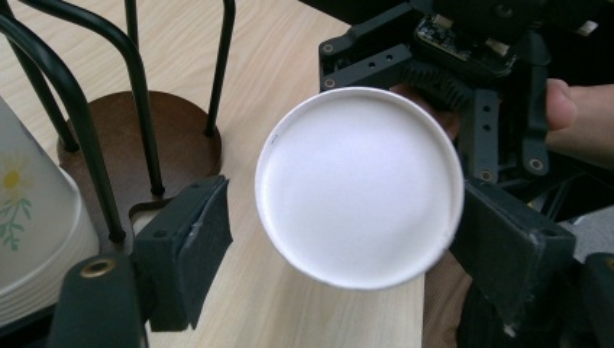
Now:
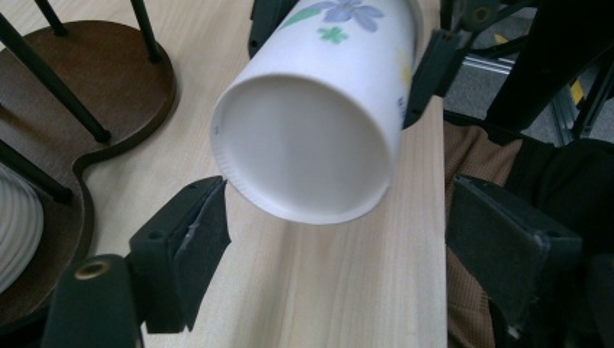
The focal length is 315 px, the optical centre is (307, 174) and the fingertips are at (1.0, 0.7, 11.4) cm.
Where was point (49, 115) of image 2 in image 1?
[117, 164]
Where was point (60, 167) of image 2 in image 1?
[119, 210]
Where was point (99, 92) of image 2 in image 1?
[160, 151]
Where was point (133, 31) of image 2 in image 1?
[194, 107]
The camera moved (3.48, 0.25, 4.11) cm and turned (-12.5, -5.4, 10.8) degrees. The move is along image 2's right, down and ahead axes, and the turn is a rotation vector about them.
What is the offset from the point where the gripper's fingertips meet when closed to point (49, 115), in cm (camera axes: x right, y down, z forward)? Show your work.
In image 1: (117, 164)
Lens distortion: small
Corrected for the turn = (117, 164) rotated by (12.5, 5.4, -10.8) degrees = (147, 129)
Parallax in x = 147 - 49 = 98 px
Pixels from centre = 147 - 307 = -160 px
Depth = (focal length * move right - pixels from centre * move ahead) / parallax = (315 * 3.48 - (-160) * 4.11) / 98 = (1096.2 - (-657.6)) / 98 = 1753.8 / 98 = 17.9 cm
Right of the camera ≈ -14.8 cm
Down from the camera ≈ -3.4 cm
From the fingertips = (right, down, depth) - fingertips = (-14.8, -3.4, 17.9) - (1.0, 0.7, 11.4) = (-15.8, -4.1, 6.5) cm
Between the fingers? no
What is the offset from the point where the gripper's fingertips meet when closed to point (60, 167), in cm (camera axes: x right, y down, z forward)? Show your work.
In image 1: (119, 210)
Lens distortion: small
Corrected for the turn = (119, 210) rotated by (12.5, 5.4, -10.8) degrees = (162, 171)
Parallax in x = 162 - 60 = 102 px
Pixels from centre = 162 - 307 = -145 px
Depth = (focal length * move right - pixels from centre * move ahead) / parallax = (315 * 3.48 - (-145) * 4.11) / 102 = (1096.2 - (-595.95)) / 102 = 1692.15 / 102 = 16.6 cm
Right of the camera ≈ -13.2 cm
Down from the camera ≈ -0.4 cm
From the fingertips = (right, down, depth) - fingertips = (-13.2, -0.4, 16.6) - (1.0, 0.7, 11.4) = (-14.2, -1.1, 5.2) cm
Between the fingers? no
